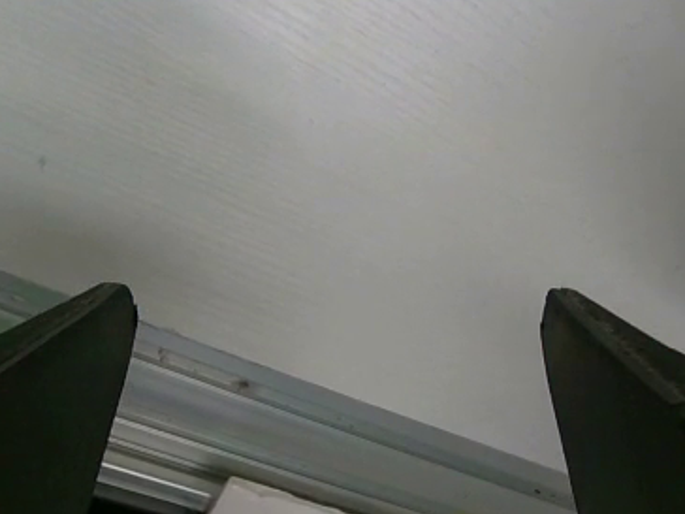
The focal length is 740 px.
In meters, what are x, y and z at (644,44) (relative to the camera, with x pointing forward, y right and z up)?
(0.319, 0.134, 0.094)

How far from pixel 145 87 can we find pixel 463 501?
26.0 cm

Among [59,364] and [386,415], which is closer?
[59,364]

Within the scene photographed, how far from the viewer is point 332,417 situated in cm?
34.9

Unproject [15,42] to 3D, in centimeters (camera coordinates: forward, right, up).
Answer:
(26.0, -11.6, 7.6)

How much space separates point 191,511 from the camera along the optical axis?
13.55 inches

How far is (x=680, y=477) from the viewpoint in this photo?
8.6cm

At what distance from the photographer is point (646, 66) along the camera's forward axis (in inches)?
12.70

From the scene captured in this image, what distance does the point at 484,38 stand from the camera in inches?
11.83

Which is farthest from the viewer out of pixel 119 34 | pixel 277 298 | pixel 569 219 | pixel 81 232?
pixel 569 219

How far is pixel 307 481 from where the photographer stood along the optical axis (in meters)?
0.362

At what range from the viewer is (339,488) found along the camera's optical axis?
367 millimetres

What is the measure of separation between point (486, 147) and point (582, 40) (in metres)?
0.062

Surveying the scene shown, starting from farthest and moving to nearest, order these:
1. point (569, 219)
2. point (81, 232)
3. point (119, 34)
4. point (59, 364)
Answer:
point (569, 219) > point (81, 232) > point (119, 34) > point (59, 364)

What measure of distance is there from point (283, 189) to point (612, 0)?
0.162m

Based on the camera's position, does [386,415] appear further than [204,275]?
Yes

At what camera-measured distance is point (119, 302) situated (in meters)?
0.146

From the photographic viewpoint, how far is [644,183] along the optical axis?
0.343 meters

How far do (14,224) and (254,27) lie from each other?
0.388 ft

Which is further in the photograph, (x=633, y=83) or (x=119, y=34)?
(x=633, y=83)

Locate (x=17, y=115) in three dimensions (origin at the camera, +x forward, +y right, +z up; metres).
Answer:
(0.269, -0.118, 0.052)

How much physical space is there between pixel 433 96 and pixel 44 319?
21.4 centimetres

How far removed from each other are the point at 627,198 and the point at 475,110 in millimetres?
92
